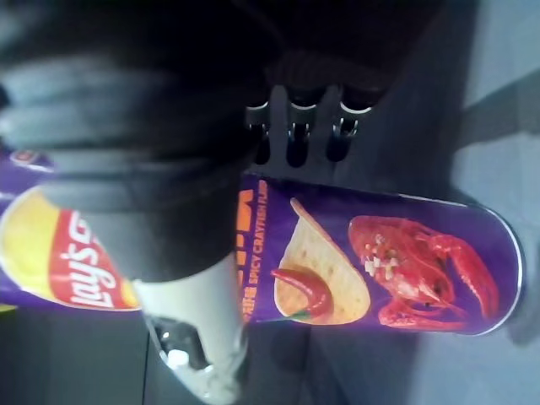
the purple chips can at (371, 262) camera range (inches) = 4.3
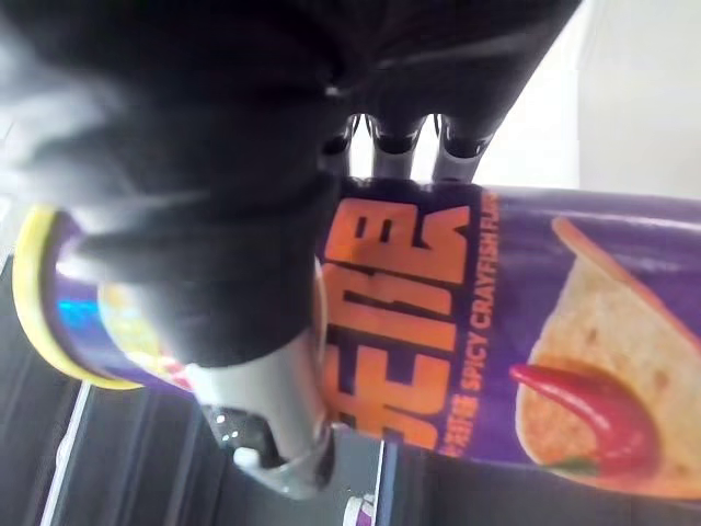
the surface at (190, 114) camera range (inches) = 1.5
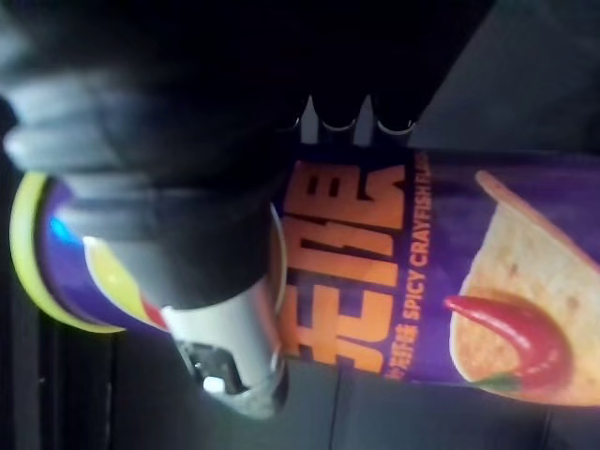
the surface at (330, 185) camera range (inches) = 3.4
